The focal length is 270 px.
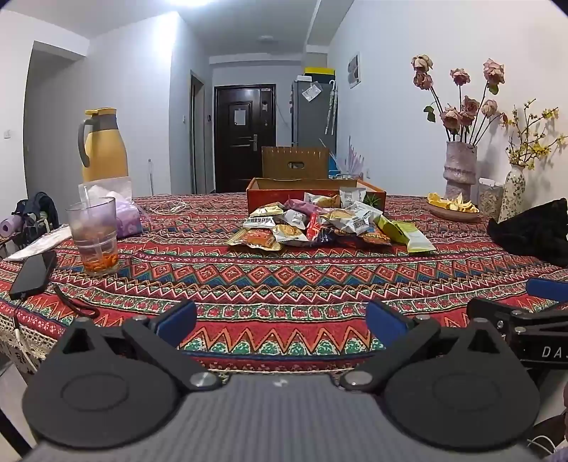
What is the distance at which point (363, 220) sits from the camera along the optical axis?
45.5 cm

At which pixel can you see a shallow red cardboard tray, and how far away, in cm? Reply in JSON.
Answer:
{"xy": [262, 193], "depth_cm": 59.6}

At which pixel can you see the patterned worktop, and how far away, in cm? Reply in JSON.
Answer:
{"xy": [284, 284], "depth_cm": 33.4}

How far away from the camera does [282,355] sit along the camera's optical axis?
212mm

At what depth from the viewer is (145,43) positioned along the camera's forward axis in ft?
7.375

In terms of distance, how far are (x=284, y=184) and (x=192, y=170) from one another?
3386 millimetres

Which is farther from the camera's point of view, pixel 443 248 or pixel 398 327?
pixel 443 248

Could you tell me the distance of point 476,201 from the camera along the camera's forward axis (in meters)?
0.839

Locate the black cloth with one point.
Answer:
[536, 231]

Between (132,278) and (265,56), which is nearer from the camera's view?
(132,278)

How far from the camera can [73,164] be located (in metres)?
2.648

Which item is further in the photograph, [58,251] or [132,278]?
[58,251]

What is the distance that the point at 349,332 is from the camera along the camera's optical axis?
0.784 feet

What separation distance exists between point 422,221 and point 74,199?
3921 mm

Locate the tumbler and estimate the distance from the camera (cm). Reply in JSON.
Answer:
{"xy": [93, 234], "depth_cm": 31.1}

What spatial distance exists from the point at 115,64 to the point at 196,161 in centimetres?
209.7

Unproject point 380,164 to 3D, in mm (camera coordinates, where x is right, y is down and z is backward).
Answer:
(755, -561, -1903)

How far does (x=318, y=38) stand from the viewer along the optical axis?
3.040 meters

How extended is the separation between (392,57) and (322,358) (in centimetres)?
195.5

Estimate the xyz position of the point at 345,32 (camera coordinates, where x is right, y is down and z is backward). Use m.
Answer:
(0.724, -2.316, -2.298)

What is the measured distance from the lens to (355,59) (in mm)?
2124
